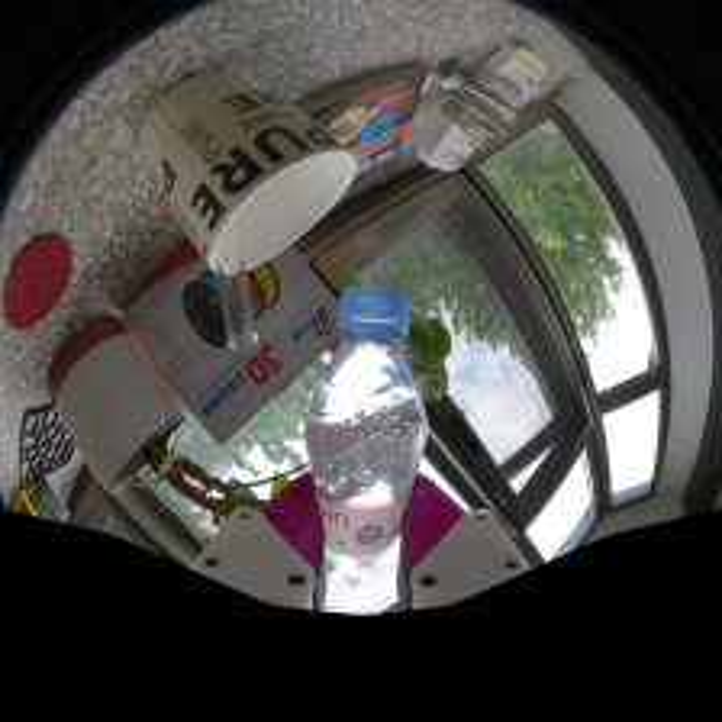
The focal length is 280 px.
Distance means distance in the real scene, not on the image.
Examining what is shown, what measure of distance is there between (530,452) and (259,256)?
1015 mm

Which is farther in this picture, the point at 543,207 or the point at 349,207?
the point at 543,207

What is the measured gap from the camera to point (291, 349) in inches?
11.57

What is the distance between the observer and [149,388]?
23.5 cm

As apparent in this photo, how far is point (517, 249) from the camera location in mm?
679

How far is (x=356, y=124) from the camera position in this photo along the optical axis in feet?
0.755

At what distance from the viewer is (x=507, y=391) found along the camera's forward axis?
2.560 feet

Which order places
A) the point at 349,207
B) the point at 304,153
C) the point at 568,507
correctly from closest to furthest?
1. the point at 304,153
2. the point at 349,207
3. the point at 568,507

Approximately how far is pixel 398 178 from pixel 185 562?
1155 mm

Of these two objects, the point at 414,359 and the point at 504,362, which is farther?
the point at 504,362

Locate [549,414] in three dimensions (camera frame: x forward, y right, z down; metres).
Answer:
(0.842, 0.682, 0.197)

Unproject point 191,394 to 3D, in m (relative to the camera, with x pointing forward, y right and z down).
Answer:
(0.264, -0.183, 0.038)

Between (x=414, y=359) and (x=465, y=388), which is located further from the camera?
(x=465, y=388)

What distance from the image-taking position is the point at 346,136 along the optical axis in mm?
250

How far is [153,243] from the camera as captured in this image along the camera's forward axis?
0.206m

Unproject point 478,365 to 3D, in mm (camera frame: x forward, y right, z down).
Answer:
(747, 329, 16)

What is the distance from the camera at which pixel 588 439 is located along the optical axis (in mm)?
809

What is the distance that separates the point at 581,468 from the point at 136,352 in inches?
62.86

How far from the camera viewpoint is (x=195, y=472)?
28.7 cm

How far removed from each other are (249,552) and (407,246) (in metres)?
0.728

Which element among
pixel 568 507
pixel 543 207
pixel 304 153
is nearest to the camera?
pixel 304 153

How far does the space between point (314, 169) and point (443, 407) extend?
1.911ft

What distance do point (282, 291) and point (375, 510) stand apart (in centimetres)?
25.0
